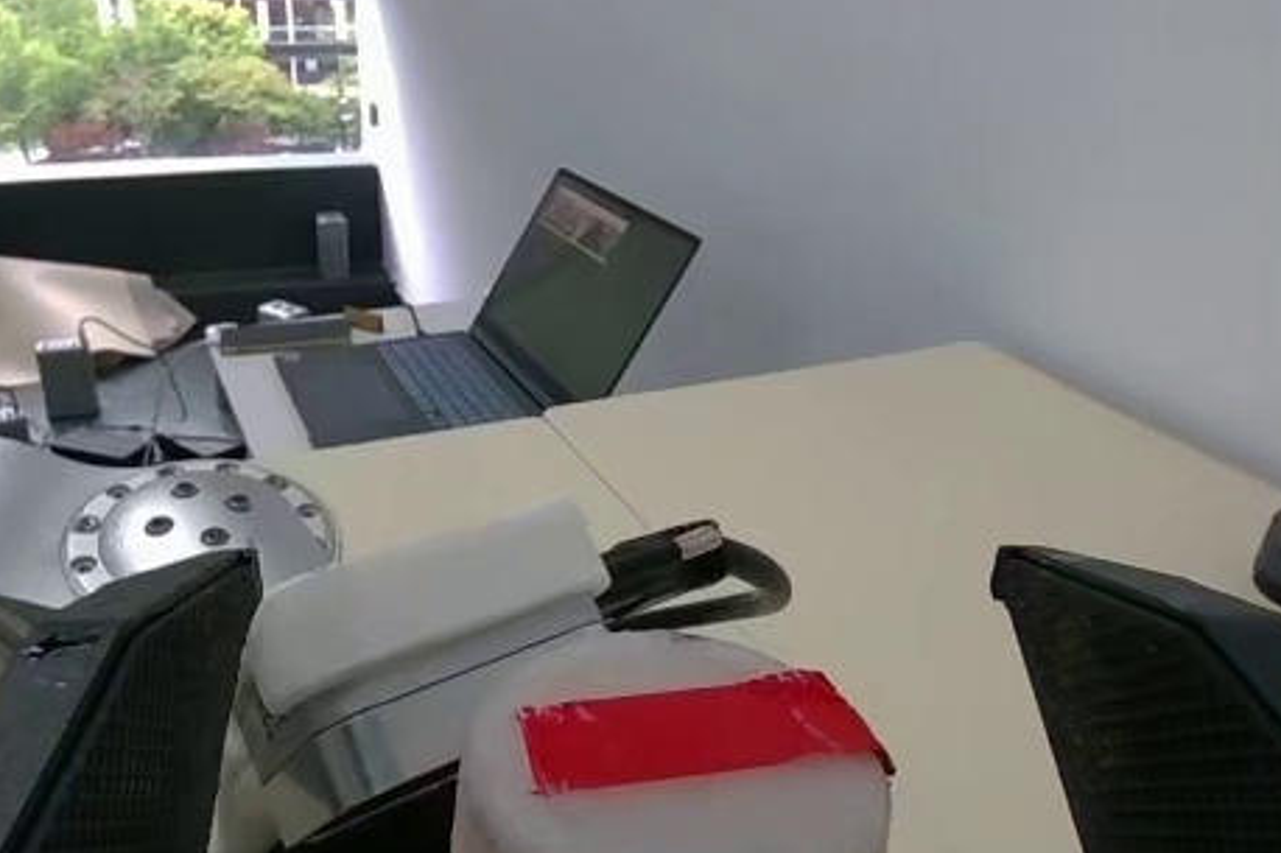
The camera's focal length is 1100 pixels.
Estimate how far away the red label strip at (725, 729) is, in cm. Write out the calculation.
Real size: about 2.7 cm
Opposite edges: (525, 741), (862, 721)
Apparent size = sqrt((862 - 525)^2 + (741 - 721)^2) = 338 px
Distance = focal length * real size / apparent size = 1100 * 2.7 / 338 = 8.8 cm
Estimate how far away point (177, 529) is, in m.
0.229
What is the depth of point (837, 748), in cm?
8.6
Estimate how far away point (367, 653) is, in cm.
12.3
